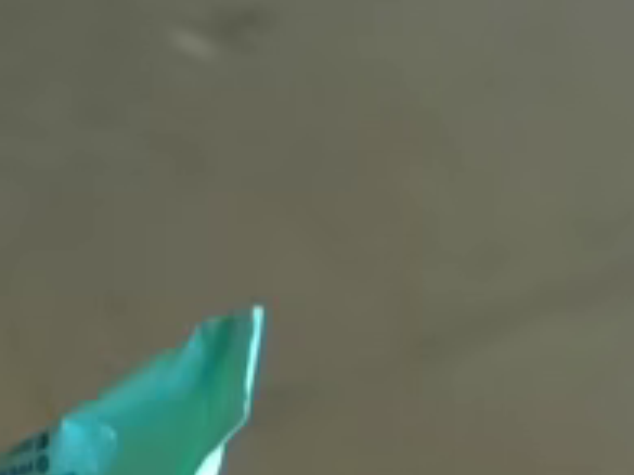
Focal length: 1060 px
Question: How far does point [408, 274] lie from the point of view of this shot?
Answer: Somewhere near 283 mm.

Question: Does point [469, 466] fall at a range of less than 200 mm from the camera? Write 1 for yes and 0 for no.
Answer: 0

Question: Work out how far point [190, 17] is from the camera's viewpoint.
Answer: Its depth is about 252 mm.

